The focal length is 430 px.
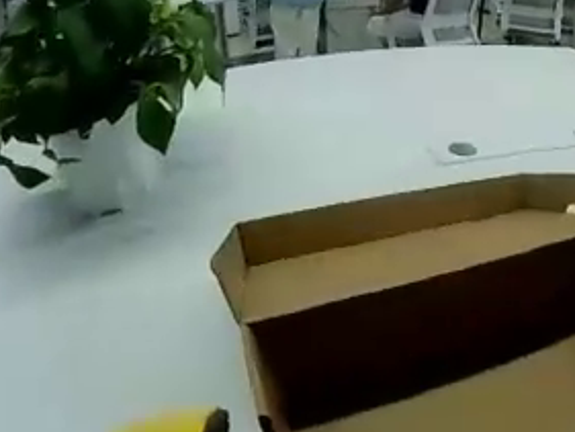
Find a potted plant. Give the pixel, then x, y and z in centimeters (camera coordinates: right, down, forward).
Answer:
(99, 74), at (-21.0, -14.2, 41.2)

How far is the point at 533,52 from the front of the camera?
980 mm

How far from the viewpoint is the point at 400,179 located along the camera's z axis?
51.3 cm

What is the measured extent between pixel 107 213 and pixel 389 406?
1.428 feet

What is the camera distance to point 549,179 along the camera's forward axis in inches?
14.23

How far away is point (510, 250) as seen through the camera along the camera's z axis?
258mm

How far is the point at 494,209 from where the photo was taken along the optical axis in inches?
15.95

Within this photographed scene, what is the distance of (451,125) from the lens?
2.032 ft

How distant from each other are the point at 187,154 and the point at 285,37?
91.20 inches

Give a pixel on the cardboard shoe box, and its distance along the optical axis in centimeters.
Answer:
[459,381], 27.5 centimeters

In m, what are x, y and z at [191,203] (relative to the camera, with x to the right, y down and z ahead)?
(-0.122, -0.015, 0.532)

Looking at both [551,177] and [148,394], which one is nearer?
[148,394]

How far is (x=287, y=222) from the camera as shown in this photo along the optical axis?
1.279ft

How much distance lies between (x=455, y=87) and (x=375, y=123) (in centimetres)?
23.9

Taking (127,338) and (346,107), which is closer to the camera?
(127,338)

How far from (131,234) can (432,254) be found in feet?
1.18

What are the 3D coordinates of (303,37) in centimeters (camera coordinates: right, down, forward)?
(4.9, -116.4, 270.6)

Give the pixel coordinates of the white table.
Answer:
[7, 338]

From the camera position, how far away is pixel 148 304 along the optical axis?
1.313 feet

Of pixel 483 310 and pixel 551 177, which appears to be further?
pixel 551 177
